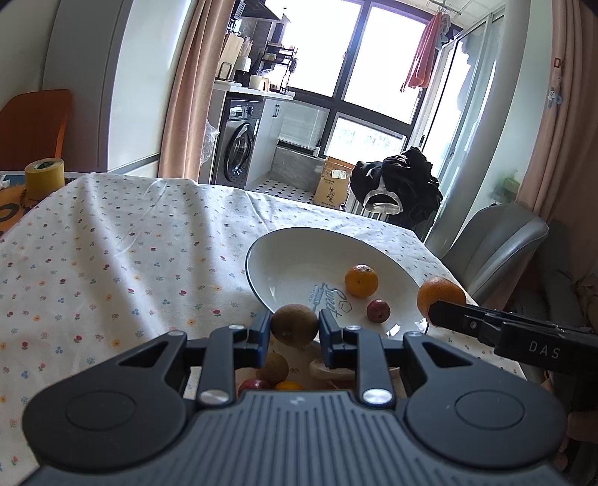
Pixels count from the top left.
- If depth keying removed only the more distant of the dark red fruit at (378,311) and the brown fruit at (293,324), would the brown fruit at (293,324) stay in the picture?
= yes
- If a ripple spread out evenly in all directions from the camera, which object would it pass second, the brown fruit at (293,324) or the dark red fruit at (378,311)?
= the dark red fruit
